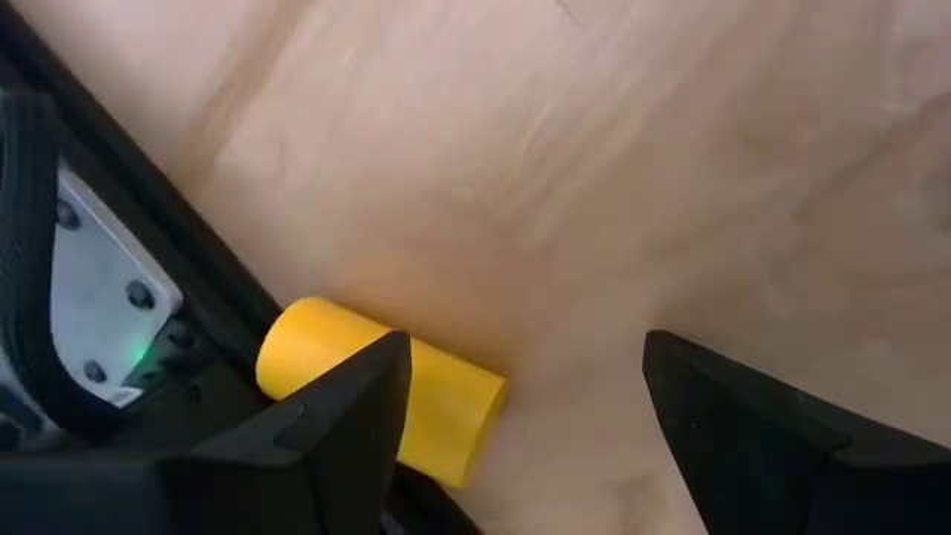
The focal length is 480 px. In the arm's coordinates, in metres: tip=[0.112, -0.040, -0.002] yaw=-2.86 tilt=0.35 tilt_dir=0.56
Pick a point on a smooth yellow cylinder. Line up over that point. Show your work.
Smooth yellow cylinder: at (448, 406)
Where the gripper would land: (541, 319)
Offset right in the image ≈ -0.017 m
Offset up in the image ≈ -0.016 m
Image right, in the arm's axes = (cos(yaw), sin(yaw)) = (cos(-2.86), sin(-2.86)) = (-0.961, -0.278)
Image up, in the arm's axes = (-sin(yaw), cos(yaw)) = (0.278, -0.961)
Move = offset right · image right + offset up · image up = -0.017 · (-0.961, -0.278) + (-0.016) · (0.278, -0.961) = (0.012, 0.020) m
New position = tip + move = (0.112, -0.040) + (0.012, 0.020) = (0.124, -0.020) m
Distance to move = √(0.012² + 0.020²) = 0.023 m
Lined up to begin with (within 0.02 m)? 0.023 ≥ 0.02, so no
